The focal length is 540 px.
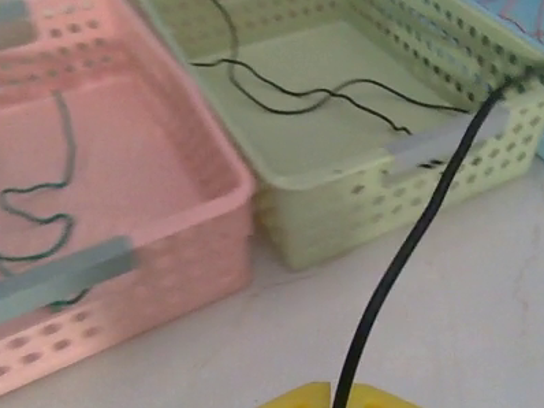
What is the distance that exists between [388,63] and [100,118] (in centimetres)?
25.2

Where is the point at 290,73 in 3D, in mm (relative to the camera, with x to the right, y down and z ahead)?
(17, -116, 480)

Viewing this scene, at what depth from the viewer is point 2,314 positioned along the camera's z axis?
0.230m

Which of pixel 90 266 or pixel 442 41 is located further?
pixel 442 41

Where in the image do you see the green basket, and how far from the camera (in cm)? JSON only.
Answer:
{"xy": [343, 214], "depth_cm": 29.8}

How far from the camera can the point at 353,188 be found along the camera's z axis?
28.1cm

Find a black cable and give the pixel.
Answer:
(391, 274)

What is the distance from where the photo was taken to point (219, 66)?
1.615 feet

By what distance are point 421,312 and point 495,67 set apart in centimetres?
19.3

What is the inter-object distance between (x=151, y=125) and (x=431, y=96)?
230mm

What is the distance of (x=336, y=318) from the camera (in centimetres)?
30.2

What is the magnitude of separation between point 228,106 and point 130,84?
3.77 inches

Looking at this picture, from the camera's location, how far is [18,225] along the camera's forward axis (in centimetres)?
37.1

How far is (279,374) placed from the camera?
0.921 feet

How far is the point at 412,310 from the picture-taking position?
0.985ft

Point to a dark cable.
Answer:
(302, 93)

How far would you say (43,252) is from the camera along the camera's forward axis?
1.150 feet

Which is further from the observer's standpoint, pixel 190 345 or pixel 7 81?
pixel 7 81

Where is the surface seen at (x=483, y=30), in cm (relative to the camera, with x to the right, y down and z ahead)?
(15.1, -12.4, 37.1)

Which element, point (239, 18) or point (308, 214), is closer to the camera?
point (308, 214)
